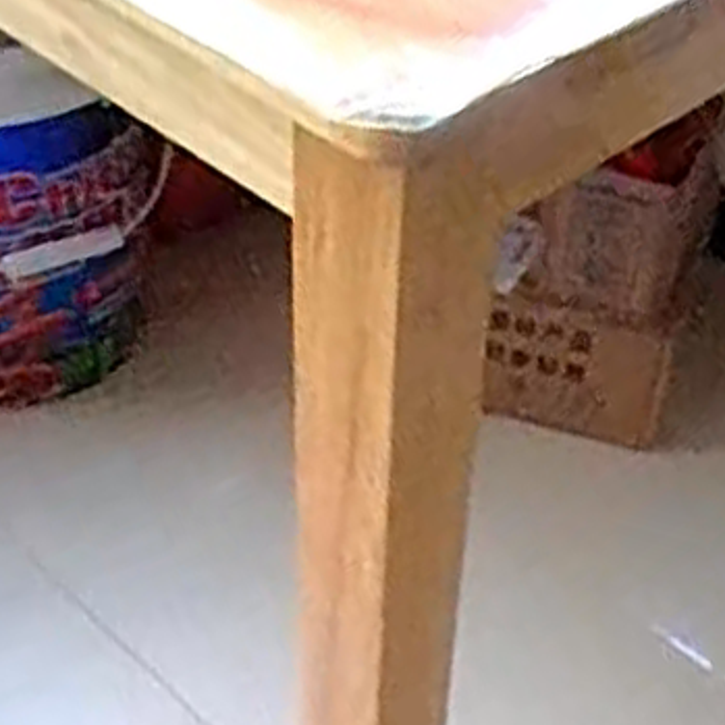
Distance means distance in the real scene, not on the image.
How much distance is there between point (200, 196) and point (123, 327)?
0.155 m

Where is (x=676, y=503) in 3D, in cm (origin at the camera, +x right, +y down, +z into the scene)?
(26.8, 12.0, 117.2)

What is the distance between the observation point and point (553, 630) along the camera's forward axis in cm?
104.5

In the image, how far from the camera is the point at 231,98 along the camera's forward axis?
515 mm

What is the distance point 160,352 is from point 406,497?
2.495 ft

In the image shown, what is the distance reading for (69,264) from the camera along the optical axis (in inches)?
47.63

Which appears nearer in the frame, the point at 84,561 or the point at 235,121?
the point at 235,121

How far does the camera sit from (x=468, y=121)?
446 mm

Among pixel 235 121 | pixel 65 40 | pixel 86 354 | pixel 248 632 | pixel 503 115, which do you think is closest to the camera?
pixel 503 115

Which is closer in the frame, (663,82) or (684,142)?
(663,82)

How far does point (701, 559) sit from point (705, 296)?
273 millimetres

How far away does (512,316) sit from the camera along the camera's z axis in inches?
49.02

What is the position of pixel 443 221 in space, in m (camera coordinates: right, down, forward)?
(0.029, -0.051, 0.494)

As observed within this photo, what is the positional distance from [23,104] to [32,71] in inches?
1.79

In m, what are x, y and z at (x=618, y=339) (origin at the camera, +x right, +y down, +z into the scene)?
(0.237, -0.022, 1.266)

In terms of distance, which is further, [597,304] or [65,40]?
[597,304]

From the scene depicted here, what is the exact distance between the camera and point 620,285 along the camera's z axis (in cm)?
123.6

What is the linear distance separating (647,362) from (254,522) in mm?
464

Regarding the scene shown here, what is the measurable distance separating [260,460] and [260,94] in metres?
0.976

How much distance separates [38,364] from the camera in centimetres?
128.5

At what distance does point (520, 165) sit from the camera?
51.0 cm

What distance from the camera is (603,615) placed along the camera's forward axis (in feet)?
3.520

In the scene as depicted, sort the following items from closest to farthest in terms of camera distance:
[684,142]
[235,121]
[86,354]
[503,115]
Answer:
[503,115], [235,121], [684,142], [86,354]
